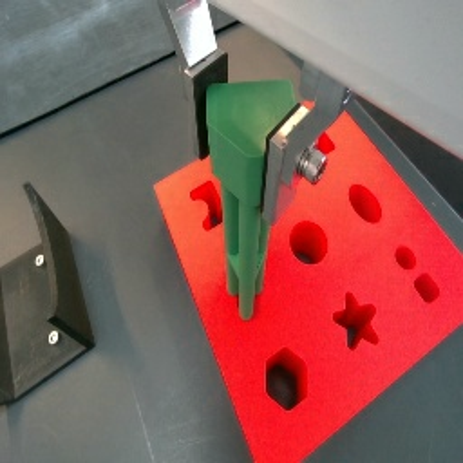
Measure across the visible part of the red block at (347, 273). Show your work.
True size ≈ 23.0 cm
Opposite edges: (204, 327), (446, 236)
Size in pixels = sqrt((446 - 204)^2 + (327 - 236)^2) = 259 px
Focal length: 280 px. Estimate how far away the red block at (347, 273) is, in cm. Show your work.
Distance from the camera = focal length * true size / size in pixels = 280 * 23.0 / 259 = 24.9 cm
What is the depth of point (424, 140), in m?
0.328
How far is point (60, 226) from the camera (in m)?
0.313
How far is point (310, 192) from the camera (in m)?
0.284
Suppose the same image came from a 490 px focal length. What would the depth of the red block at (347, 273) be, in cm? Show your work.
Distance from the camera = focal length * true size / size in pixels = 490 * 23.0 / 259 = 43.5 cm
